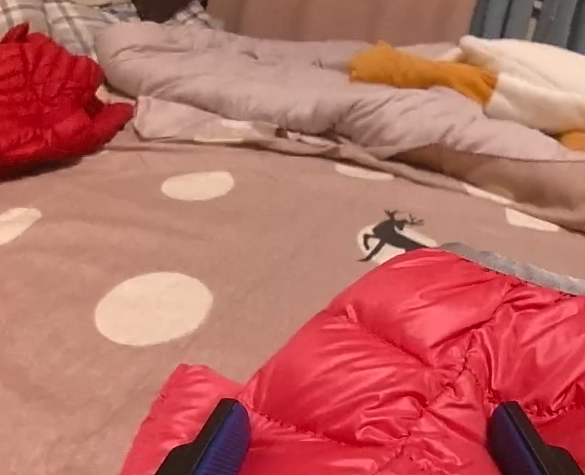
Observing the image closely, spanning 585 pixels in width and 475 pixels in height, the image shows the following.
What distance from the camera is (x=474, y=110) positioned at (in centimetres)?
49.6

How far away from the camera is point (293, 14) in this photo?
1.26 metres

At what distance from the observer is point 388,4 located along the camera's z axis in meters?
1.12

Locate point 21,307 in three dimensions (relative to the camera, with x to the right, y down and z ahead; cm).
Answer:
(-16.2, 3.2, 20.3)

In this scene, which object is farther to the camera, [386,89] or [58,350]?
[386,89]

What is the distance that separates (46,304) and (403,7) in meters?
1.26

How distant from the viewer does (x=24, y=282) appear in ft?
0.73

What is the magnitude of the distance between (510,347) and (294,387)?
0.07 meters

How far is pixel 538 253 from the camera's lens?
31.8 cm

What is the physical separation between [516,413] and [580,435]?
0.075 ft

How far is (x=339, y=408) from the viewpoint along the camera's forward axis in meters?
0.10

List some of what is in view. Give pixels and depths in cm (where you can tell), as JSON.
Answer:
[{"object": "folded dark red puffer jacket", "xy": [1, 117]}, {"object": "rumpled grey duvet", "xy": [274, 90], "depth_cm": 58.5}, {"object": "pink-red puffer jacket", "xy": [441, 377], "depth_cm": 10.2}, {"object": "polka-dot bedspread", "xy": [41, 257], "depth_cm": 24.9}]

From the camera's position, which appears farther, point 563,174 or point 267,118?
point 267,118

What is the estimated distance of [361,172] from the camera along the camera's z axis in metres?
0.43

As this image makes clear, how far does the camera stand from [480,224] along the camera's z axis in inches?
13.97

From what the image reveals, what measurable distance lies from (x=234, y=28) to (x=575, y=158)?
1290 mm

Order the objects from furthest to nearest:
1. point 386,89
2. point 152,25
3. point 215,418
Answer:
point 152,25
point 386,89
point 215,418

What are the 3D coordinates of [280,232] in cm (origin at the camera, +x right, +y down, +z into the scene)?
(-0.9, -0.4, 30.2)
